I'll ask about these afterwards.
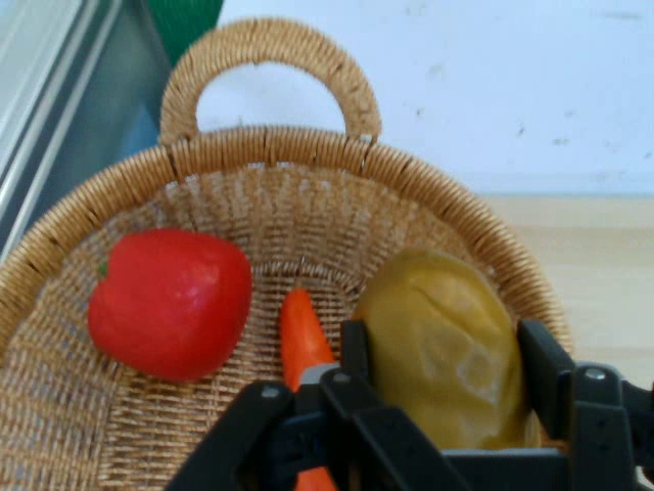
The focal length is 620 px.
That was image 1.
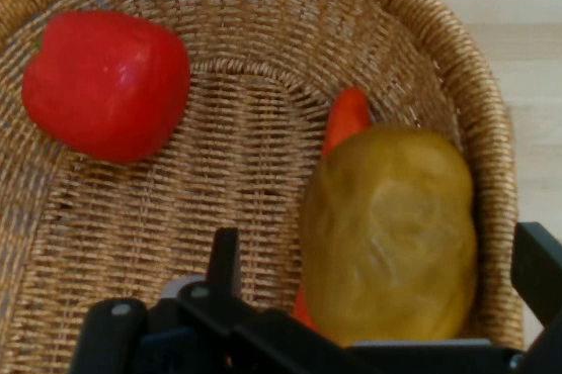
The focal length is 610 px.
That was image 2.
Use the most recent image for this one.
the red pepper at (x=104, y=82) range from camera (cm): 27.4
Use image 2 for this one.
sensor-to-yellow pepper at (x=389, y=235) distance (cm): 21.5
